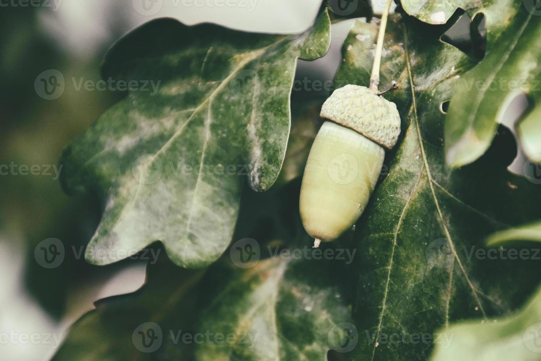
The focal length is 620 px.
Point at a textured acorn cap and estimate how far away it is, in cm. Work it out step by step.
Pixel: (364, 114)
Edge pixels: (329, 96), (400, 131)
Span in the image = √((400 − 329)² + (131 − 96)²) = 79 px
Physical span ≈ 1.4 cm
Distance from the camera = focal length × physical span ÷ span in the image = 620 × 1.4 ÷ 79 = 11.0 cm
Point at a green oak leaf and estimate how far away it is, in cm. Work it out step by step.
Pixel: (188, 136)
Edge pixels: (91, 261), (322, 12)
Span in the image = √((322 − 91)² + (261 − 12)²) = 340 px
Physical span ≈ 6.9 cm
Distance from the camera = focal length × physical span ÷ span in the image = 620 × 6.9 ÷ 340 = 12.6 cm
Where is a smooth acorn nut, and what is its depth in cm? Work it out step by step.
Pixel: (346, 161)
Edge pixels: (314, 246), (370, 90)
Span in the image = √((370 − 314)² + (246 − 90)²) = 166 px
Physical span ≈ 2.9 cm
Distance from the camera = focal length × physical span ÷ span in the image = 620 × 2.9 ÷ 166 = 10.8 cm
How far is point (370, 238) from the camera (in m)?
0.115
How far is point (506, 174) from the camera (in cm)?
10.6
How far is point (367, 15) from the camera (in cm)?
12.5
